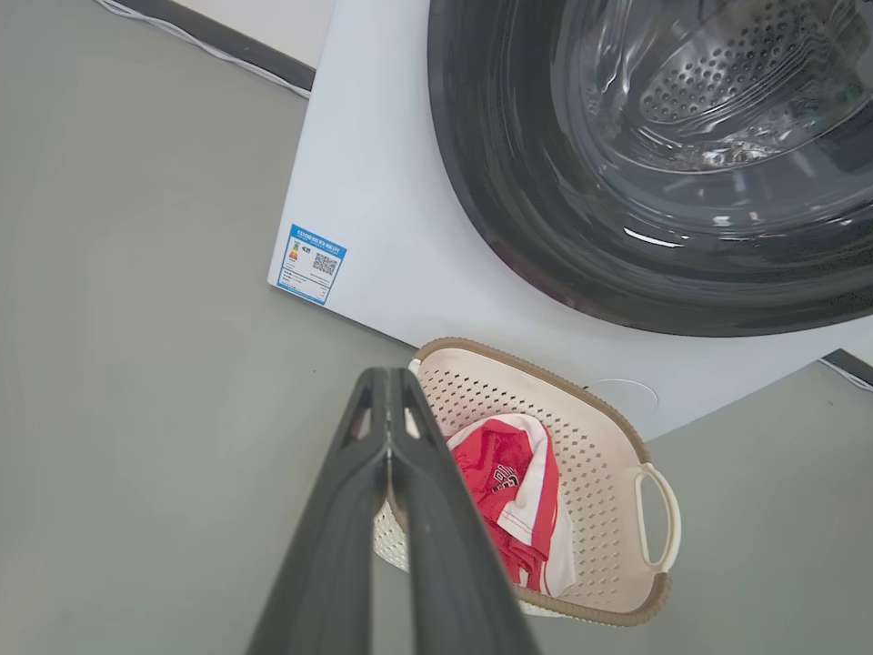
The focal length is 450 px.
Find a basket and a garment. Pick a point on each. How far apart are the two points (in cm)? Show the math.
Basket: pixel (479, 383), depth ~ 58.0 cm
Garment: pixel (503, 453), depth ~ 57.3 cm
Gap across the image ~ 9.4 cm
Depth gap = 58.0 - 57.3 = 0.7 cm
Straight-line distance = sqrt(gap across the image**2 + depth gap**2) = sqrt(9.4**2 + 0.7**2) = 9.4 cm
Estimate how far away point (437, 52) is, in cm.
32.2
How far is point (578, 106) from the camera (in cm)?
37.0
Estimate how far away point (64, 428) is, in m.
0.428
